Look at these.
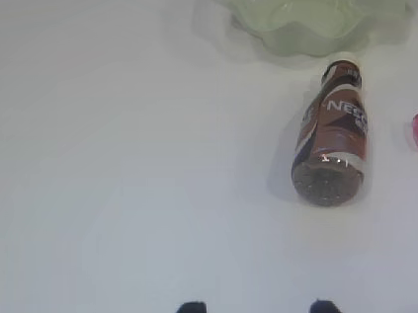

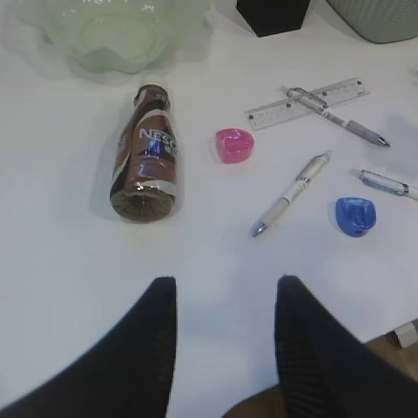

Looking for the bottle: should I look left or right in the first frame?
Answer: Right
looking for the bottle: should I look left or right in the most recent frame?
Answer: Left
